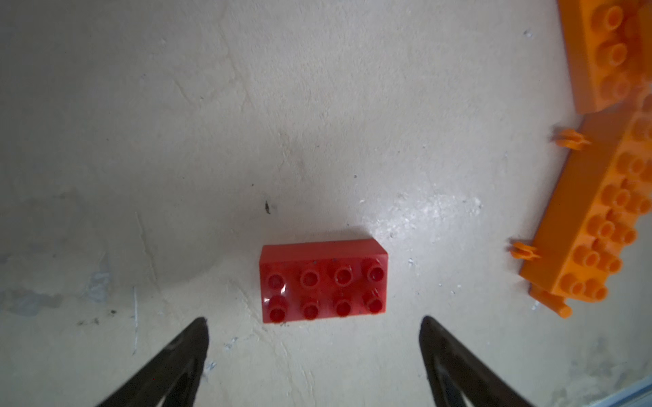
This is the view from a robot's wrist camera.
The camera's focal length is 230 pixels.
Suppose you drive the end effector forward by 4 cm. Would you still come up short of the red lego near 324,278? no
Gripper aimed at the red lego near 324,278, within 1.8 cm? yes
